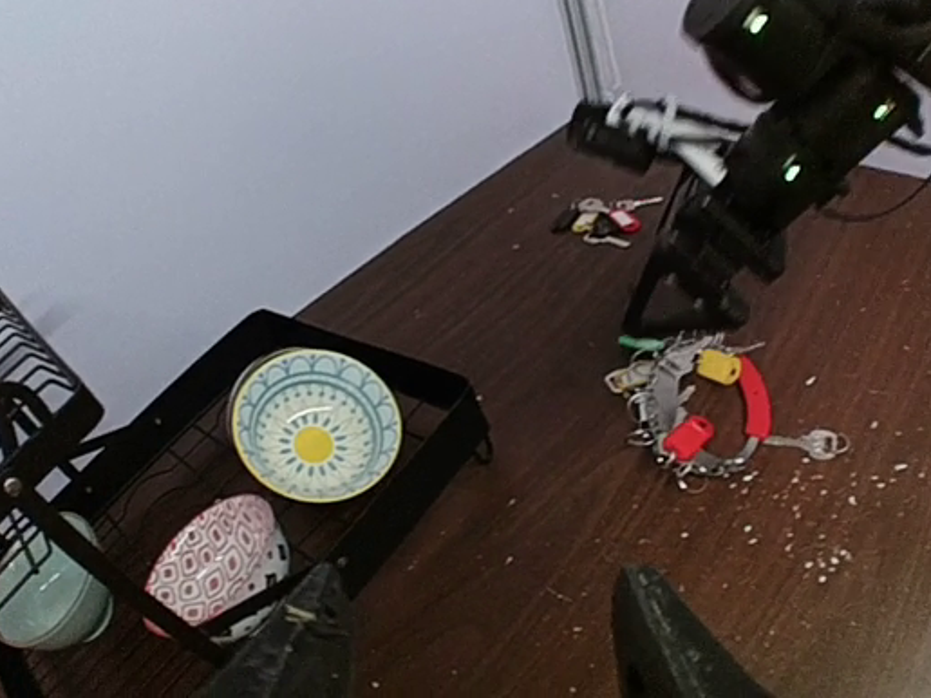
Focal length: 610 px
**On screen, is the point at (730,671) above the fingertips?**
no

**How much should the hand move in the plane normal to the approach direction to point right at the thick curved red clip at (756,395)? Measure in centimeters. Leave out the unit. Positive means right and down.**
(+20, +17)

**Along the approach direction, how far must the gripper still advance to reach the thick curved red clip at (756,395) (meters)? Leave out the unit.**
0.29

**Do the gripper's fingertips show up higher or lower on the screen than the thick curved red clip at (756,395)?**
lower

